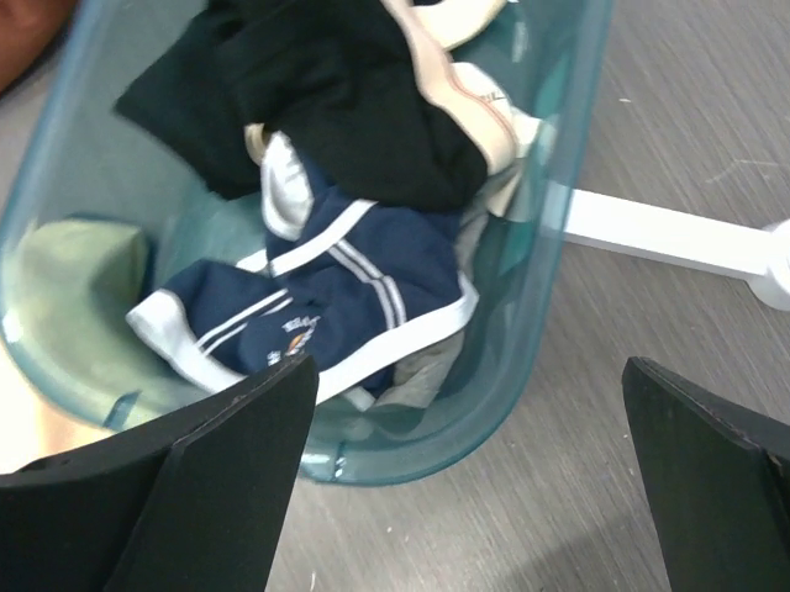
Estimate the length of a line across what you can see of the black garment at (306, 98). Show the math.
True size ≈ 15.5 cm
Endpoints: (131, 88), (439, 107)
Apparent size = √((439 − 131)² + (107 − 88)²) = 309 px
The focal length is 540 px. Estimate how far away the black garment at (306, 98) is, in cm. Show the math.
Depth = focal length × true size ÷ apparent size = 540 × 15.5 ÷ 309 = 27.1 cm
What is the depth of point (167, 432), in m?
0.09
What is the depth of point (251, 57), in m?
0.25
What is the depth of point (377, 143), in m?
0.27
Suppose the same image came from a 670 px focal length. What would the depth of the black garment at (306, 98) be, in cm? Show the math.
Depth = focal length × true size ÷ apparent size = 670 × 15.5 ÷ 309 = 33.6 cm
